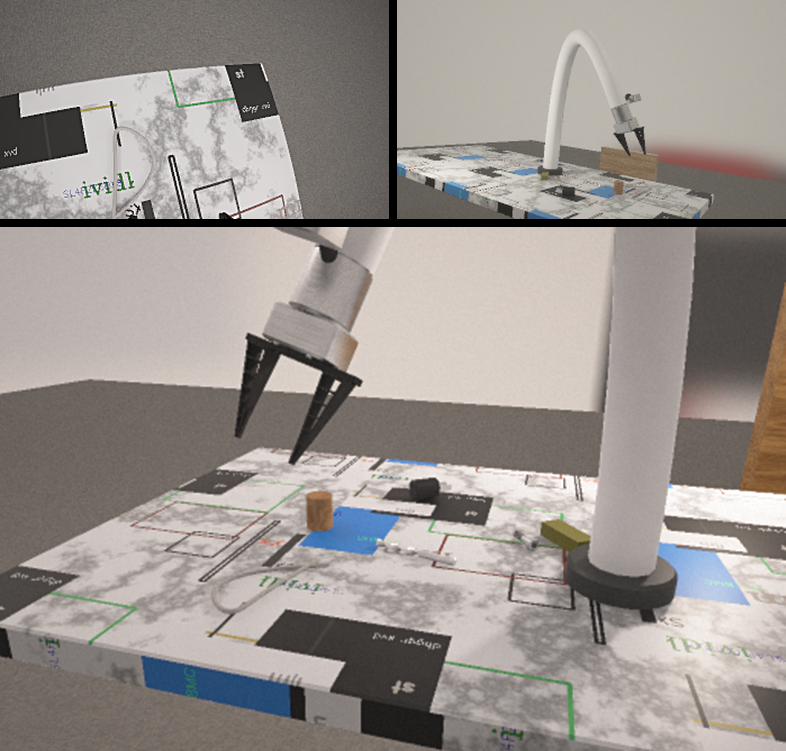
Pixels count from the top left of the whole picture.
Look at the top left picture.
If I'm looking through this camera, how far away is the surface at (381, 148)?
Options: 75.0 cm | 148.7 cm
148.7 cm
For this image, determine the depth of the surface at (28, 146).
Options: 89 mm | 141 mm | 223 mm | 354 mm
223 mm
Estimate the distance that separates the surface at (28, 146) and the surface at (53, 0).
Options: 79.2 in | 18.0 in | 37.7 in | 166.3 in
37.7 in
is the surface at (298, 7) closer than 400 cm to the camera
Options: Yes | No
Yes
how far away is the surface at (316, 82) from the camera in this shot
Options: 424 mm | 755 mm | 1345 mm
1345 mm
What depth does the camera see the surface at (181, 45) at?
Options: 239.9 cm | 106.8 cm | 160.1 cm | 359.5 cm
106.8 cm
